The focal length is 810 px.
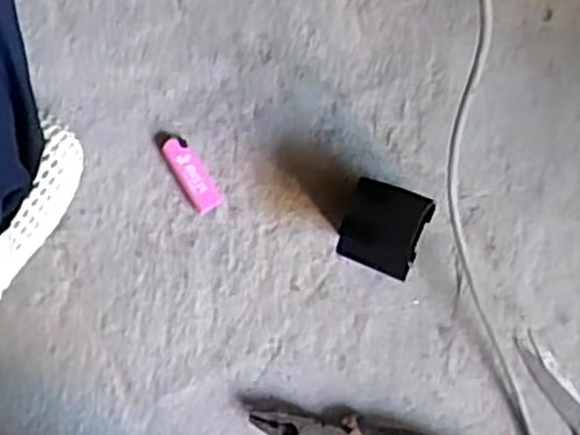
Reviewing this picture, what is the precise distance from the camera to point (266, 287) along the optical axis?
0.641 m

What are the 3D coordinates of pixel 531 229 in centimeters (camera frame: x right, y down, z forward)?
(19.0, 1.0, 63.6)

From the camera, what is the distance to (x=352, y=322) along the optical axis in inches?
25.14

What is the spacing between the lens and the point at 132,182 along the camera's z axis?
64.2 cm

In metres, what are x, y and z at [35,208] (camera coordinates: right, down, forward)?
(-0.189, -0.006, 0.598)

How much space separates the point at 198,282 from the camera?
25.24 inches

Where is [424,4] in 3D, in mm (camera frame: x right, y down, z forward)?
(107, -171, 645)

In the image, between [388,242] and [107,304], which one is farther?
[107,304]

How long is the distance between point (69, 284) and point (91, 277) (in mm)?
18

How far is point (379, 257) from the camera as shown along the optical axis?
0.584 m

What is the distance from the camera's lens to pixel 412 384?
25.00 inches

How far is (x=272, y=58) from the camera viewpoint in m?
0.648

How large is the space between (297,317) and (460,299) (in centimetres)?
12.9

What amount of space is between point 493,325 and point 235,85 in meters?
0.277

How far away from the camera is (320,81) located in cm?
64.6

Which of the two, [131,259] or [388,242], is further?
[131,259]

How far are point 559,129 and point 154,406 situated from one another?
0.386 metres

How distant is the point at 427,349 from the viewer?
2.081 feet

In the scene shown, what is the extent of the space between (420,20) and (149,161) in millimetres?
245

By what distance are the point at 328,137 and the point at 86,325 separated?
24.4 centimetres
